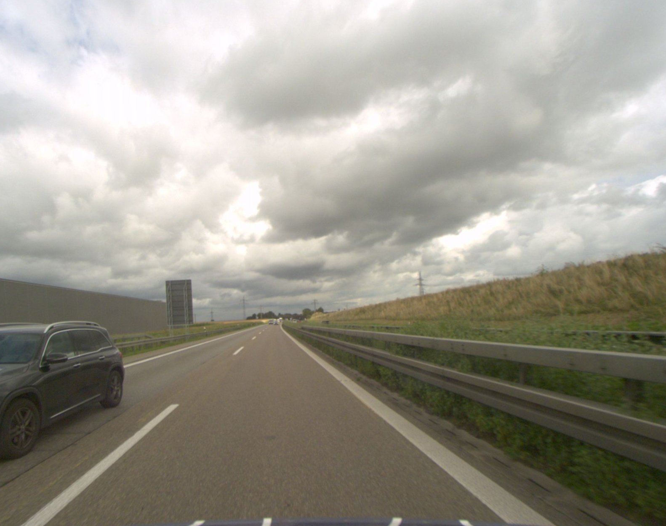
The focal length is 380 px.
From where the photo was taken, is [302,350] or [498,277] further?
[498,277]

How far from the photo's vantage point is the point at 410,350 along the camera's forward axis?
7.72 meters

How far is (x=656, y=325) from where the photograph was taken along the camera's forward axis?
81.4ft

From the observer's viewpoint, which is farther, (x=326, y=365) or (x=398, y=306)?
(x=398, y=306)

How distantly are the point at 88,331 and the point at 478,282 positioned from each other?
58327mm

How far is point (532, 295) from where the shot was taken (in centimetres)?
4065

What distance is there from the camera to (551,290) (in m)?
39.2

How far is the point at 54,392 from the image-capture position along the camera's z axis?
458cm

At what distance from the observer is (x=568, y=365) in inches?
175

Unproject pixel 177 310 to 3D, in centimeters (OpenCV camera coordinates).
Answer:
(-2039, 602, 4659)

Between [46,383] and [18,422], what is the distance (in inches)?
28.7

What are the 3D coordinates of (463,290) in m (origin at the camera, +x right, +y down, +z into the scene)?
(18.41, 4.50, 60.71)

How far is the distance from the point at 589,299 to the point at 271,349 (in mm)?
25147

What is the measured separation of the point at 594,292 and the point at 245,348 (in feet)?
87.9

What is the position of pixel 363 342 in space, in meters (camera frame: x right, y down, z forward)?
(0.88, 2.61, 12.50)

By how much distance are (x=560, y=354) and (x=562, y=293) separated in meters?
35.3

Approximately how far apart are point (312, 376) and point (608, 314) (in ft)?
87.2

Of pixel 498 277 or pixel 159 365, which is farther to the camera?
pixel 498 277

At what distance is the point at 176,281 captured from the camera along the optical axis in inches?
1855

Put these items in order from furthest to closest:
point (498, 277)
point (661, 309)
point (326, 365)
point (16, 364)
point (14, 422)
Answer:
point (498, 277)
point (661, 309)
point (326, 365)
point (16, 364)
point (14, 422)

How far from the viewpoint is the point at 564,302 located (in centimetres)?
3472

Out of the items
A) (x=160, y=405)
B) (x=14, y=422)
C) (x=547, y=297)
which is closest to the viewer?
(x=14, y=422)

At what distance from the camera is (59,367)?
477 centimetres
